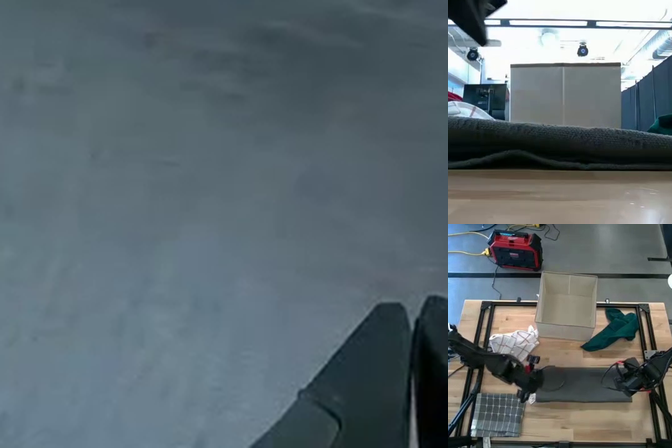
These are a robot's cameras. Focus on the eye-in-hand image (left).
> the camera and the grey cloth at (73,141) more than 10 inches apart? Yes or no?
No
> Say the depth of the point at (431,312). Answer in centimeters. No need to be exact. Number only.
10
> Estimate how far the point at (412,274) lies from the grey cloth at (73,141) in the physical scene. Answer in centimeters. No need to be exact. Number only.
9
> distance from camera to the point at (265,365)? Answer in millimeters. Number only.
201
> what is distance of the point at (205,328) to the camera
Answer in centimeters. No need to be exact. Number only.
20
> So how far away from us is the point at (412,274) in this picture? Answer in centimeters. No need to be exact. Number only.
19
